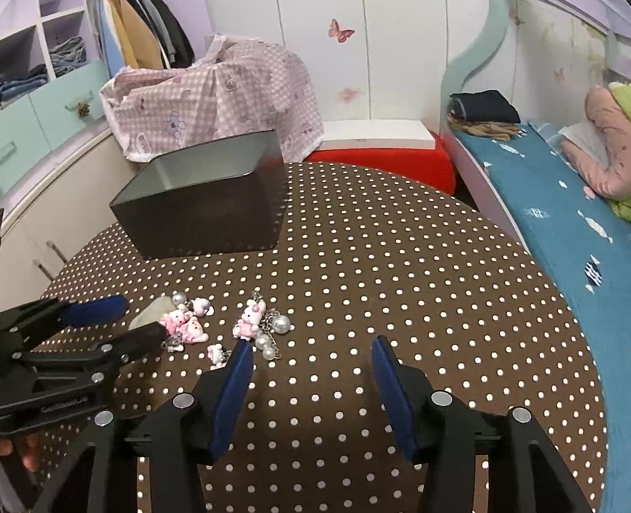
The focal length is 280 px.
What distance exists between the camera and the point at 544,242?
0.568 meters

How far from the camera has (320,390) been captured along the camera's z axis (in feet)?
0.460

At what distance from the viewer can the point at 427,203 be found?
0.805ft

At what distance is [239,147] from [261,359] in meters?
0.198

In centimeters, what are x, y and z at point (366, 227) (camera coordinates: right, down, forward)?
(4.2, -2.4, 23.0)

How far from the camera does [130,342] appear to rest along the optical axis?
5.35 inches

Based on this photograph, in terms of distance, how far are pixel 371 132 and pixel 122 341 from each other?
1.298 m

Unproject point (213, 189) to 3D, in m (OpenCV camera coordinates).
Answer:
(-0.071, -0.048, 0.186)

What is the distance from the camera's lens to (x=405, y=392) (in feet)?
0.256

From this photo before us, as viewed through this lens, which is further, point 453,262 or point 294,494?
point 453,262

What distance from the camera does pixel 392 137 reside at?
1152 millimetres

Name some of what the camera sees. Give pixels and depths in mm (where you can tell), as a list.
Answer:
- round table (405,271): 192 mm
- bed (588,248)
- red bench (382,161): 1172 mm

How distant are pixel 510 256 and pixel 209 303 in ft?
0.780

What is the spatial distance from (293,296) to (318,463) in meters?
0.109

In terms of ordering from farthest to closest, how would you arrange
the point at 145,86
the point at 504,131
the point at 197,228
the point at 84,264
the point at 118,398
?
the point at 504,131 > the point at 145,86 > the point at 84,264 > the point at 197,228 > the point at 118,398

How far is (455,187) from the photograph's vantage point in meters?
1.319

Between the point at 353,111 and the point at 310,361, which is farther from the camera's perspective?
the point at 353,111

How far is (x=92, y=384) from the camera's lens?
9.1cm
